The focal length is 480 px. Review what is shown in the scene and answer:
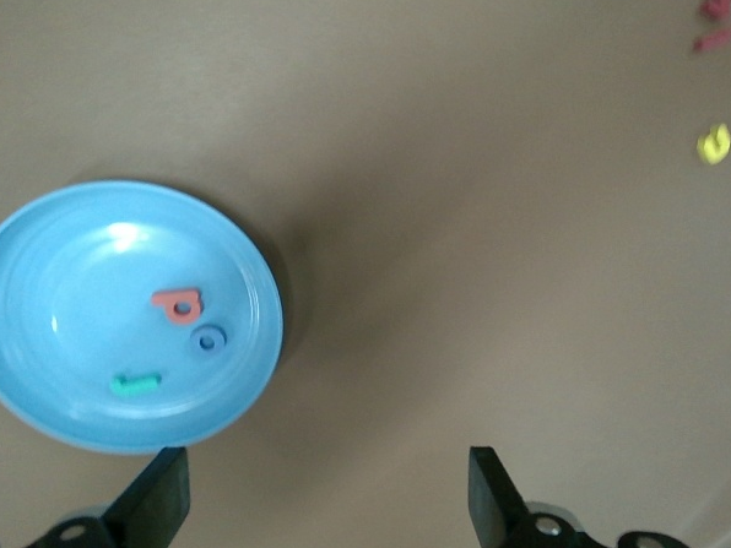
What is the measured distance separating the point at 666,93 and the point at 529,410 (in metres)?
0.297

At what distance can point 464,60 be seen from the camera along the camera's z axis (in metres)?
0.342

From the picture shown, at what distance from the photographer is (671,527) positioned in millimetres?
551

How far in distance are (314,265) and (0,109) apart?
22.0cm

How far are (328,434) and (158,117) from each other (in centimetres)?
28.0

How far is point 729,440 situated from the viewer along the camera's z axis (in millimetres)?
529

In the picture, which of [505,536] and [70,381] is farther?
[70,381]

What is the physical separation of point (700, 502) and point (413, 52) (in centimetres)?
59.2

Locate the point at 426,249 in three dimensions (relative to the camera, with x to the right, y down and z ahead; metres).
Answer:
(0.048, -0.019, 0.378)

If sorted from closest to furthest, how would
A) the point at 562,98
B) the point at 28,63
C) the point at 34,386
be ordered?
the point at 28,63 → the point at 34,386 → the point at 562,98

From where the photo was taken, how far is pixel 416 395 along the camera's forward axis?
41.6 cm

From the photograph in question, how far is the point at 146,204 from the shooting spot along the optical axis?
0.309 metres

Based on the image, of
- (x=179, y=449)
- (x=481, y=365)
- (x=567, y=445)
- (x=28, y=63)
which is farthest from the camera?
(x=567, y=445)

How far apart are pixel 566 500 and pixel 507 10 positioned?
0.470 meters

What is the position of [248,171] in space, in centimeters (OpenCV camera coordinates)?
(-8.1, -7.2, 32.9)

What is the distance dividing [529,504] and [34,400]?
0.456m

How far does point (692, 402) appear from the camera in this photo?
49.8 centimetres

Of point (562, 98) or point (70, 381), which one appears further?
point (562, 98)

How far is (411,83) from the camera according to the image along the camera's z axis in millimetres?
338

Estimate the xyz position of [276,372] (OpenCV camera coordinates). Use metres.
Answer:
(-0.071, 0.079, 0.380)

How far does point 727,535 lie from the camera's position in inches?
22.80

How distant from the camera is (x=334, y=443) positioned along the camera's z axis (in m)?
0.412

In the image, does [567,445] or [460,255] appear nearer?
[460,255]
